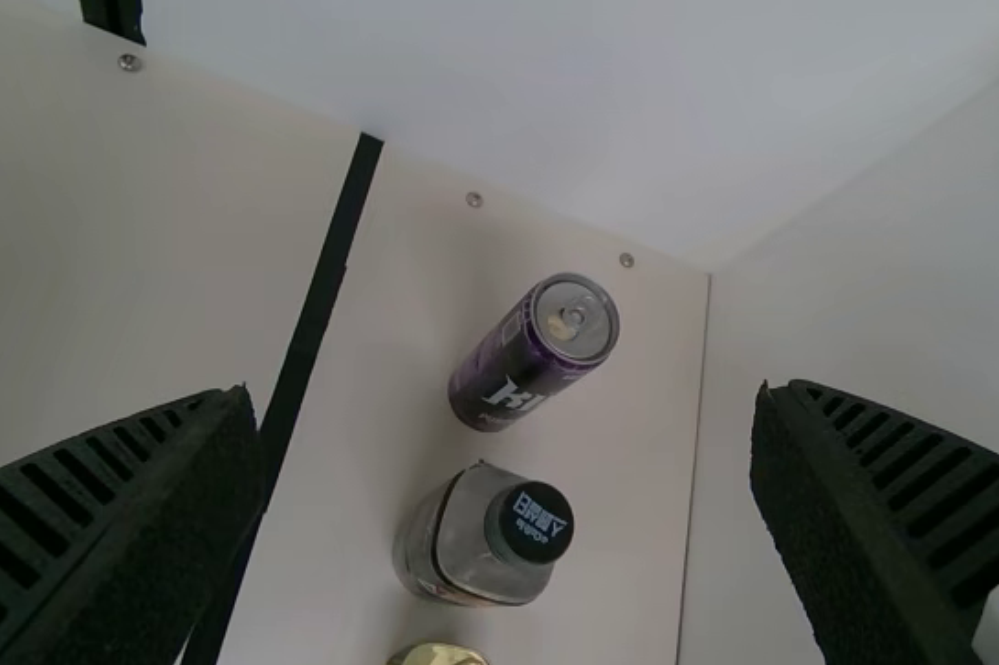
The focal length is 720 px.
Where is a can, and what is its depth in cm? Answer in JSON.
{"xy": [530, 352], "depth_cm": 39.3}
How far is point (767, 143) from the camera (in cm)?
50.0
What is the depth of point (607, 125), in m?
0.510
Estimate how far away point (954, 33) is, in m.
0.400
